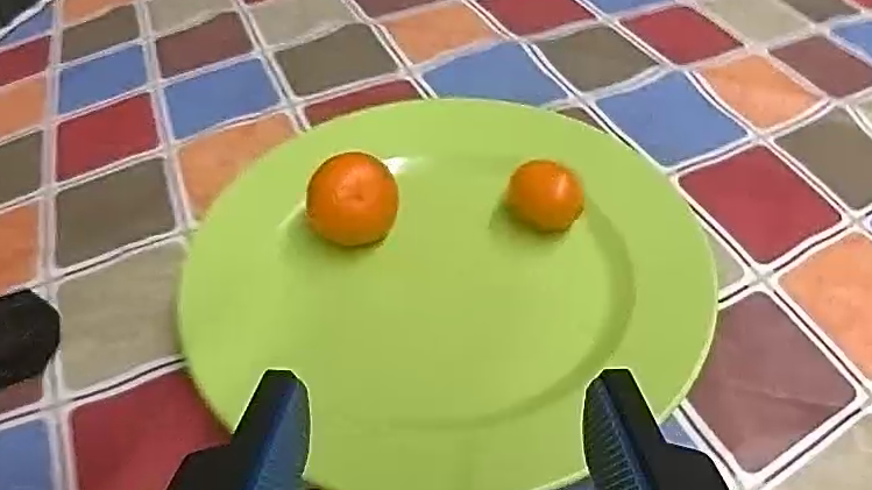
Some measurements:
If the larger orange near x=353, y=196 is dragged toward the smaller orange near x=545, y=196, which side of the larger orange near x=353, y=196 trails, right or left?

left

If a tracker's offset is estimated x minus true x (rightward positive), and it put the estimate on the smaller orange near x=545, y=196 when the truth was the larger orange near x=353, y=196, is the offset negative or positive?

positive

